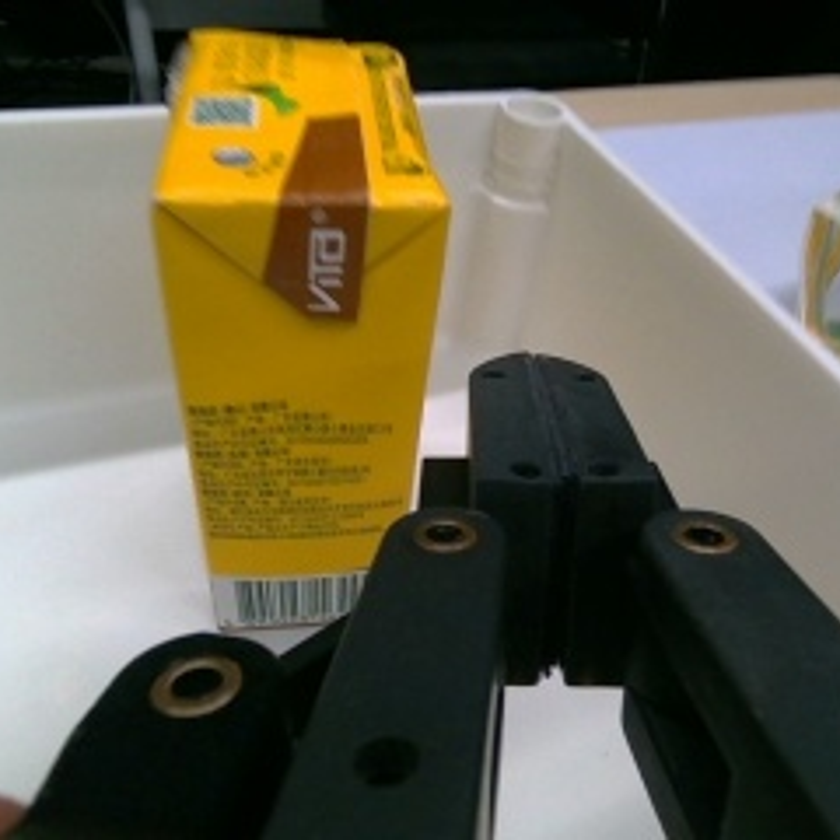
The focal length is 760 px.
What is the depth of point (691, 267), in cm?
16.7
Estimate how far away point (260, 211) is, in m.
0.105
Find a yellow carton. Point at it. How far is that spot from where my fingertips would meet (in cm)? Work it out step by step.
Where the fingertips would meet: at (547, 433), depth ≈ 11.2 cm
Yellow carton: at (302, 201), depth ≈ 10.5 cm
Ahead = object depth - fingertip depth = 10.5 - 11.2 = -0.7 cm
Right of the fingertips ≈ -3.4 cm
Down from the fingertips ≈ -3.2 cm
Distance = √(ahead² + right² + down²) = √((-0.7)² + (-3.4)² + (-3.2)²) = 4.7 cm
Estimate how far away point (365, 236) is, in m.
0.110
